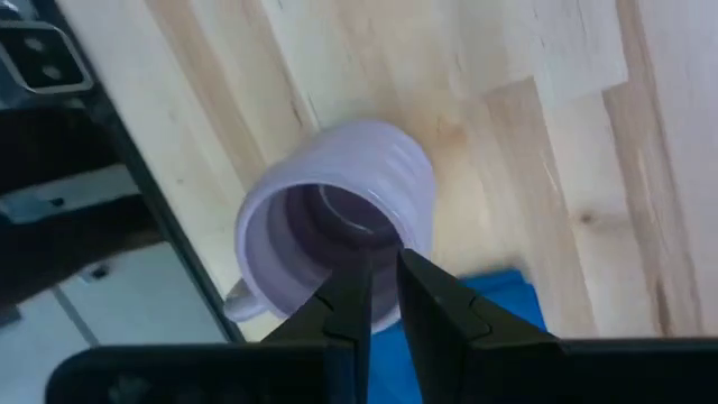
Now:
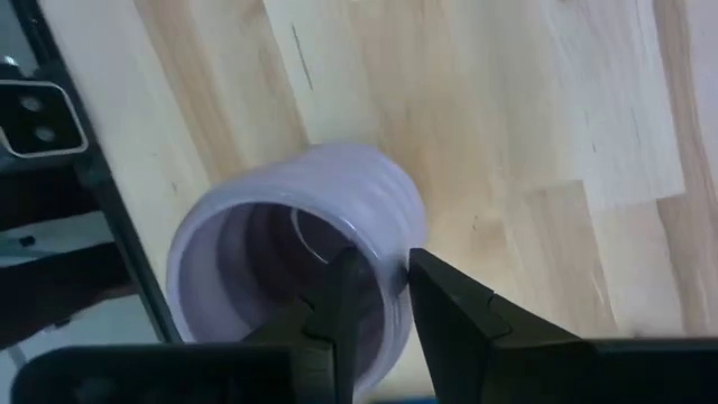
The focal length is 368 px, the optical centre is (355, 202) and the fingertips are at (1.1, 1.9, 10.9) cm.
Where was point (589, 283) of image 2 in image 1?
[543, 174]
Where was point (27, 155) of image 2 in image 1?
[37, 89]
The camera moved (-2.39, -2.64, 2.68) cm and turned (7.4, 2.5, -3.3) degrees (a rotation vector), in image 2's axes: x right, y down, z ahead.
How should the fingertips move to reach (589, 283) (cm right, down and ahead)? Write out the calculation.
In image 1: (543, 174)
Lens distortion: small
Without the rotation = (543, 174) rotated by (-7.4, -2.5, 3.3) degrees = (523, 232)
Parallax in x = 523 - 589 = -66 px
Pixels from centre = 523 - 355 = 168 px
Depth = (focal length * move right - pixels from centre * move ahead) / parallax = (368 * (-2.39) - 168 * 2.68) / (-66) = (-879.52 - 450.24) / (-66) = -1329.76 / (-66) = 20.1 cm
Right of the camera ~ 12.9 cm
Down from the camera ~ 4.5 cm
From the fingertips = (right, down, depth) - fingertips = (12.9, 4.5, 20.1) - (1.1, 1.9, 10.9) = (11.8, 2.6, 9.2) cm
If I closed now, would that point be between the fingertips? no
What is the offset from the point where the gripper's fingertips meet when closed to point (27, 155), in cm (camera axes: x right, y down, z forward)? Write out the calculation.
In image 1: (37, 89)
Lens distortion: small
Without the rotation = (37, 89) rotated by (-7.4, -2.5, 3.3) degrees = (25, 118)
Parallax in y = 118 - 155 = -37 px
Pixels from centre = 118 - 202 = -84 px
Depth = (focal length * move down - pixels from centre * move ahead) / parallax = (368 * (-2.64) - (-84) * 2.68) / (-37) = (-971.52 - (-225.12)) / (-37) = -746.4 / (-37) = 20.2 cm
Right of the camera ~ -18.3 cm
Down from the camera ~ -2.6 cm
From the fingertips = (right, down, depth) - fingertips = (-18.3, -2.6, 20.2) - (1.1, 1.9, 10.9) = (-19.4, -4.5, 9.3) cm
If I closed now, would that point be between the fingertips? no
